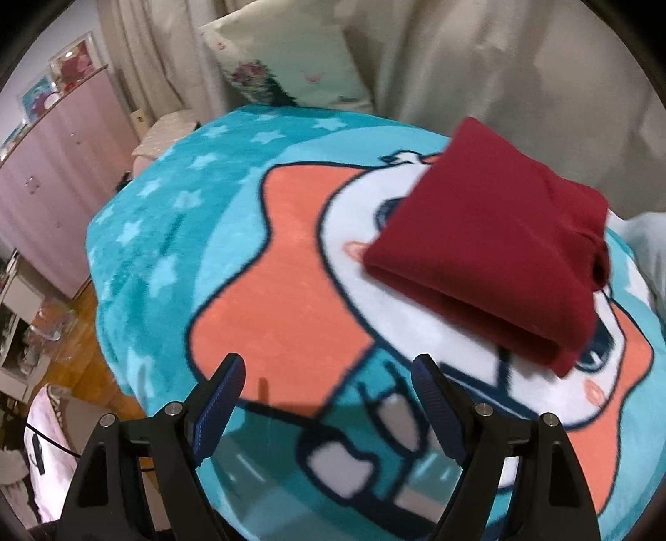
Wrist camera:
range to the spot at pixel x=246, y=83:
15.1 inches
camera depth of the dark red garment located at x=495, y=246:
5.1 inches
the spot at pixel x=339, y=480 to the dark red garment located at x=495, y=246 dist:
6.8 inches
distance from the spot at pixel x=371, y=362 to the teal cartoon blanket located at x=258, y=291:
4.1 inches
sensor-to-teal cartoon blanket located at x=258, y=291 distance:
8.0 inches
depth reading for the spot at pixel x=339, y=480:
4.9 inches
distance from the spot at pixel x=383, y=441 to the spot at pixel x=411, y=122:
18.8 inches
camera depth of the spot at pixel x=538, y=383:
5.3 inches
